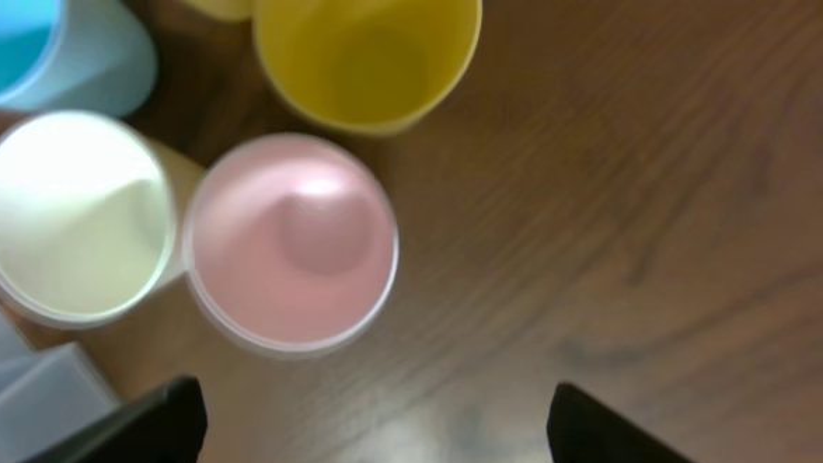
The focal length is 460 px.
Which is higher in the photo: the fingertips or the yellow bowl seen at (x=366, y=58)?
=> The yellow bowl seen at (x=366, y=58).
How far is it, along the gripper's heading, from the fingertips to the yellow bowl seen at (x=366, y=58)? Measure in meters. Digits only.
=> 0.178
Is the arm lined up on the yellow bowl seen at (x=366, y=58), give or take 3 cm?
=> No.
